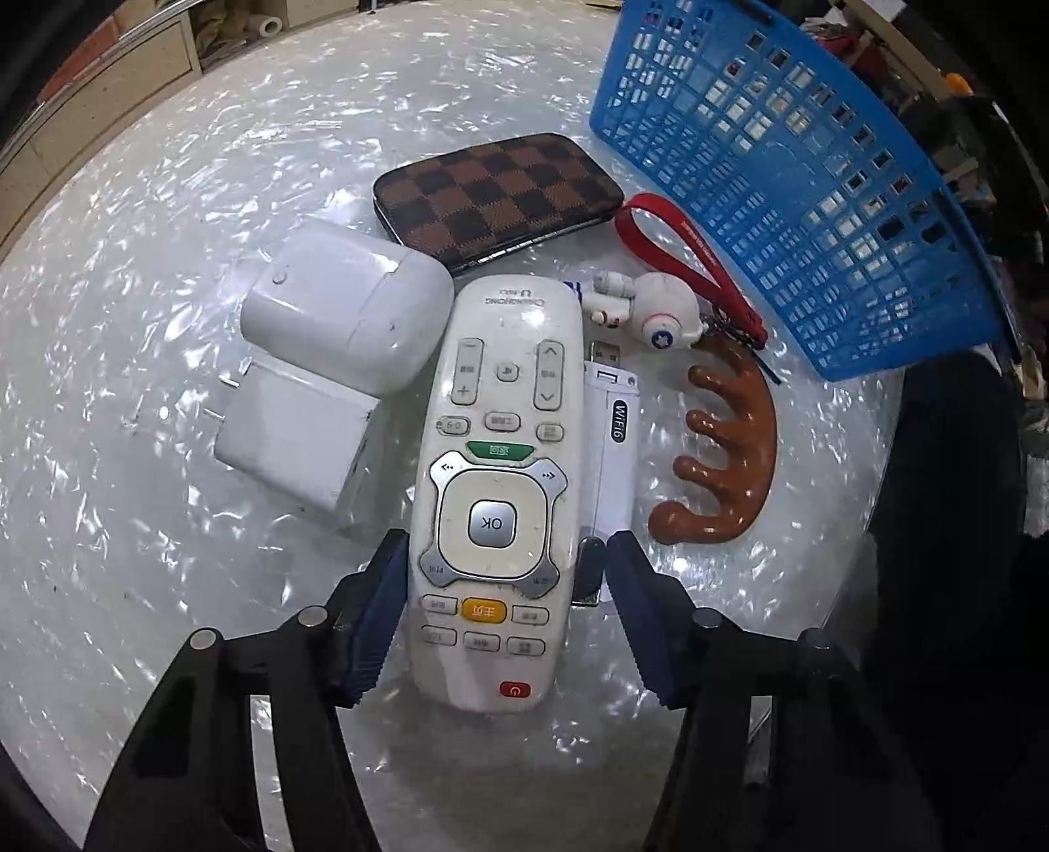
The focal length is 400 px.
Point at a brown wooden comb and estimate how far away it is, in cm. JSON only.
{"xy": [748, 439], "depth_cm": 14.7}
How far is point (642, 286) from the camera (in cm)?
14.0
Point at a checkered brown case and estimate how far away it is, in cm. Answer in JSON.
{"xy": [475, 205], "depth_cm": 14.0}
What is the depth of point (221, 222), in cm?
13.5
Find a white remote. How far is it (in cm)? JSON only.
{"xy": [497, 484], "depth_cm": 10.5}
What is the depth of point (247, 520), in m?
0.116
